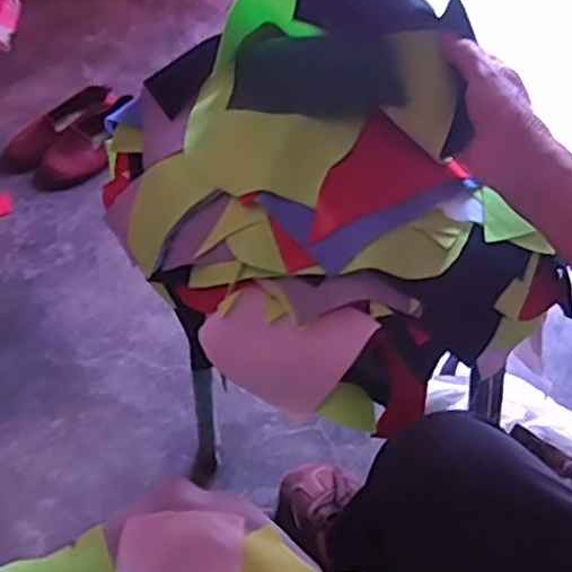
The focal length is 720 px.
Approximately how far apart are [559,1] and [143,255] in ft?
5.060

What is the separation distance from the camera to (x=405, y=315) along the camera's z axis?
50.6cm

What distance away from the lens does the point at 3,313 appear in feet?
3.473

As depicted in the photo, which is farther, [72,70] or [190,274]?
[72,70]

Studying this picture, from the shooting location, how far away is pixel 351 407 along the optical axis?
0.527 m

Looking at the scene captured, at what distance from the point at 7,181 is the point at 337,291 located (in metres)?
0.881

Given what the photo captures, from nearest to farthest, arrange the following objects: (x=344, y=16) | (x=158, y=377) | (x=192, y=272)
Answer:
(x=344, y=16) → (x=192, y=272) → (x=158, y=377)

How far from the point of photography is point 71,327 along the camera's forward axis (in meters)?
1.044

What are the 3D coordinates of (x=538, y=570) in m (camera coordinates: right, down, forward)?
(0.151, 0.170, 0.431)

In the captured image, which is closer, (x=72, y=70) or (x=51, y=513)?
(x=51, y=513)

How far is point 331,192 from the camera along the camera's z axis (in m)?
0.519

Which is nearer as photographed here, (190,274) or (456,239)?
(456,239)

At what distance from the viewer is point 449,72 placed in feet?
1.614

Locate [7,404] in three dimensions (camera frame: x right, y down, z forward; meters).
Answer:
(-0.355, 0.150, 0.972)

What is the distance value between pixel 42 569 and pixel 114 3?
1284 mm

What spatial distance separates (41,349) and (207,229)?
0.554m

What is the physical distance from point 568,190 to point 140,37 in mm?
1201

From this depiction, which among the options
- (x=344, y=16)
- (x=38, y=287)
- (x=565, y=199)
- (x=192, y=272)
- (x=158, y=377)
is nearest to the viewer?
(x=565, y=199)

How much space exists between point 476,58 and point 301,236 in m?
0.173

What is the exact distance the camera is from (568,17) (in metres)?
1.765

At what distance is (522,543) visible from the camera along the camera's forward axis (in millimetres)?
438

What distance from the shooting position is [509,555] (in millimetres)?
439

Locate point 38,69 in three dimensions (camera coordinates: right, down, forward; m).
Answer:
(-0.467, -0.412, 1.394)
